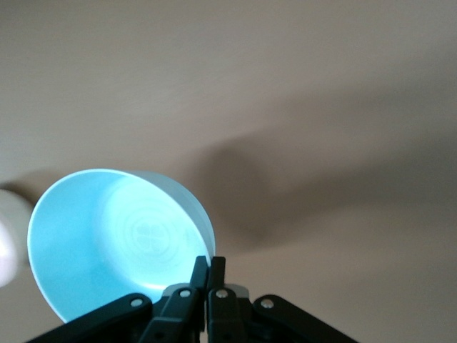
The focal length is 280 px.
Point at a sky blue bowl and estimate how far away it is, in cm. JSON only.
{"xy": [113, 234], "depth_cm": 20.5}
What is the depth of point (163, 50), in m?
0.26
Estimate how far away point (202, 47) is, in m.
0.25
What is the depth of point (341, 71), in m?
0.23
